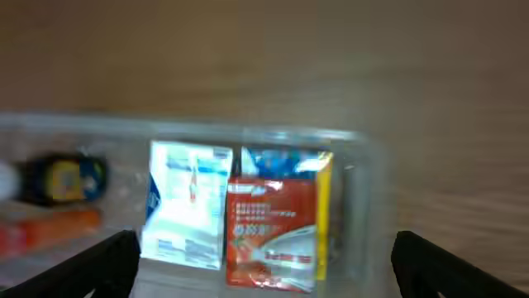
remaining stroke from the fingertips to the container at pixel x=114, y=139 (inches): 8.2
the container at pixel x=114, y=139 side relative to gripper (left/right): left
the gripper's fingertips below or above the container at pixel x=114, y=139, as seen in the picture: below
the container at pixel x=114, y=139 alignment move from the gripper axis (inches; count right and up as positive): (-6.7, -1.8)
